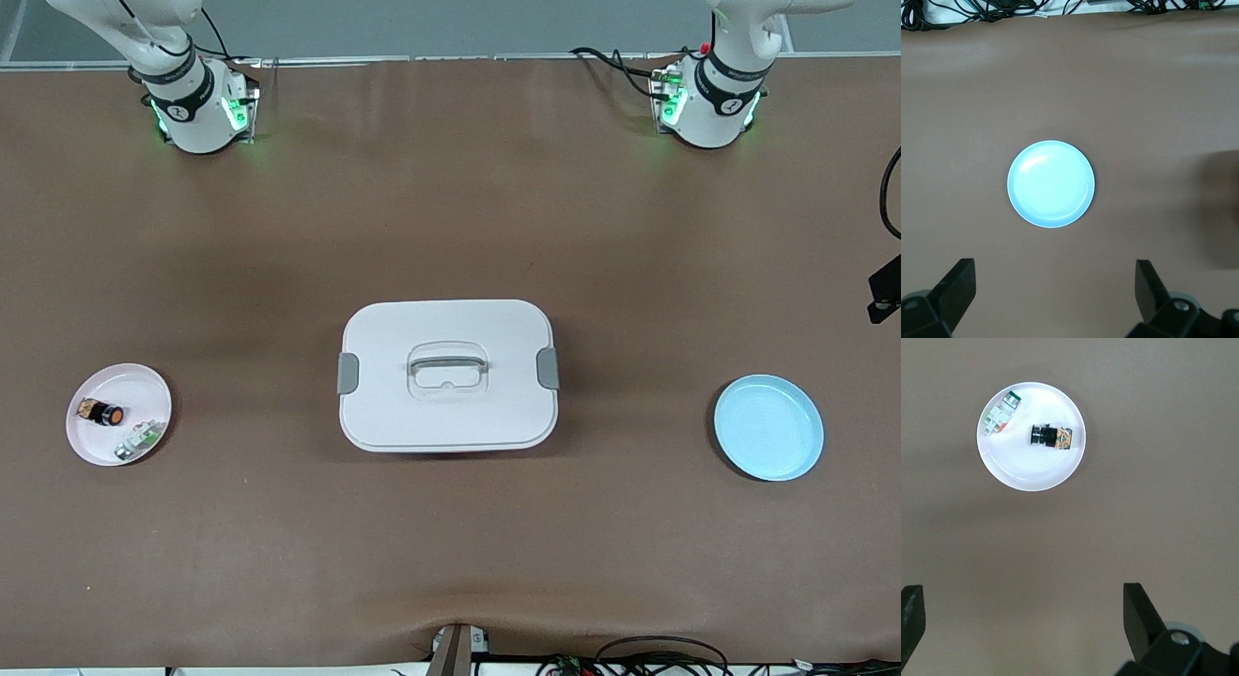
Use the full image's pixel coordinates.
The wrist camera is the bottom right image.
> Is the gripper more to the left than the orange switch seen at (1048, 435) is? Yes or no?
Yes
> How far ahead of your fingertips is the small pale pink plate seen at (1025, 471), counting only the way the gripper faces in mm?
About 438 mm
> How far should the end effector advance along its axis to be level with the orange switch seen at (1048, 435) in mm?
About 407 mm
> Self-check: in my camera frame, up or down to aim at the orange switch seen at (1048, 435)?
Up
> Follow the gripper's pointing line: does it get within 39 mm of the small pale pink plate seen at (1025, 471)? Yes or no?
Yes
